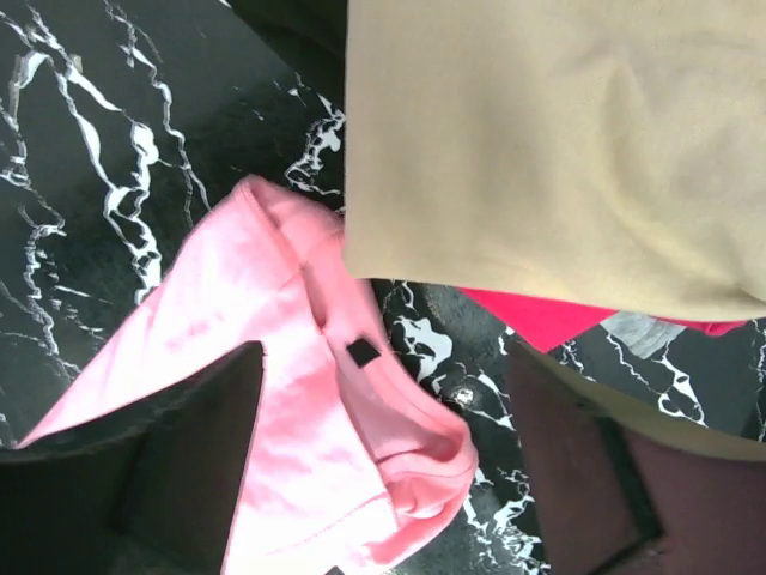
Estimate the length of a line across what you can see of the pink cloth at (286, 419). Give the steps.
True size ~ 23.0 cm
Endpoints: (144, 303), (432, 537)
Size in pixels = sqrt((432 - 144)**2 + (537 - 303)**2) = 371 px
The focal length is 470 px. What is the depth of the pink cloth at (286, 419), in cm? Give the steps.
Distance from the camera = focal length * true size / size in pixels = 470 * 23.0 / 371 = 29.1 cm
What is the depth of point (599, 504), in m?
0.086
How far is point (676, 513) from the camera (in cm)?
6.3
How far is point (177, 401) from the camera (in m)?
0.097
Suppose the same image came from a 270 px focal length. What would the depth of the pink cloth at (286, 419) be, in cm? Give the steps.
Distance from the camera = focal length * true size / size in pixels = 270 * 23.0 / 371 = 16.7 cm
